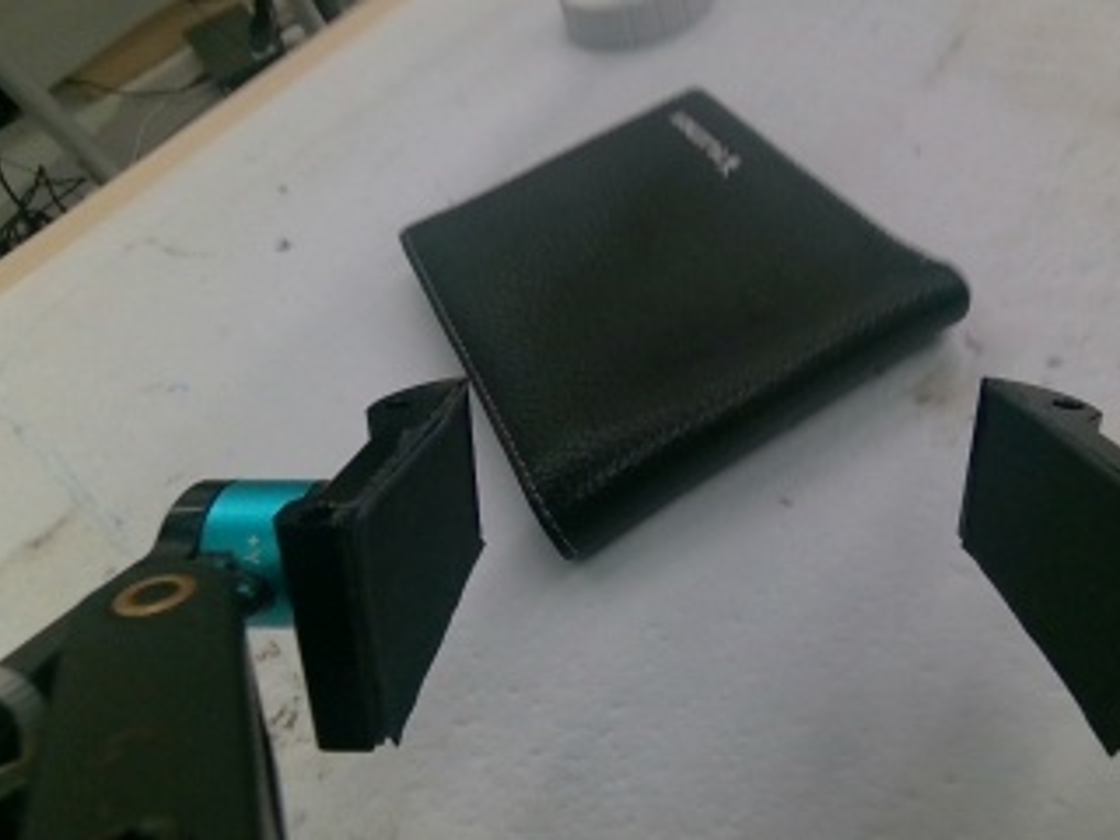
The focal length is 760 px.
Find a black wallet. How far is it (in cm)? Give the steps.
Position in the image: (666, 288)
Opposite edges: (484, 400), (817, 187)
Size in pixels = √((817 − 484)² + (400 − 187)²) = 395 px
Real size ≈ 9.2 cm
Distance = focal length × real size / size in pixels = 760 × 9.2 / 395 = 17.7 cm
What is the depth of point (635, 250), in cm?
18.1
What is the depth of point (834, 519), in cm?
14.7
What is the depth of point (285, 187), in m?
0.267
